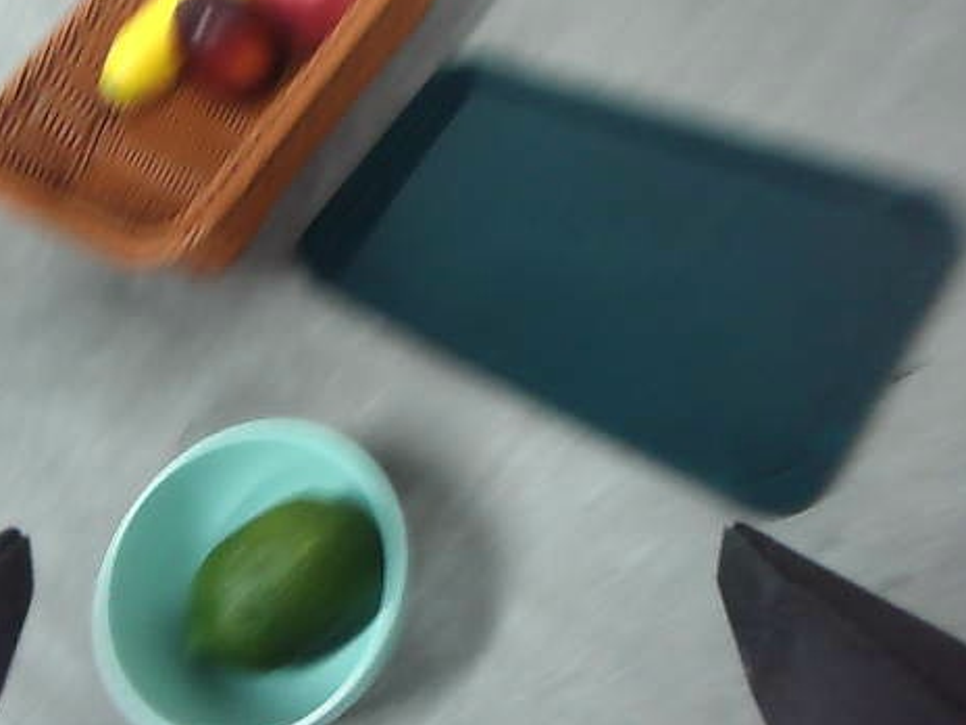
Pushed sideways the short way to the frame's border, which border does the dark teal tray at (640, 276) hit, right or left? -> right
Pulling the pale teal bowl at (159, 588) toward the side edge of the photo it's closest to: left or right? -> left
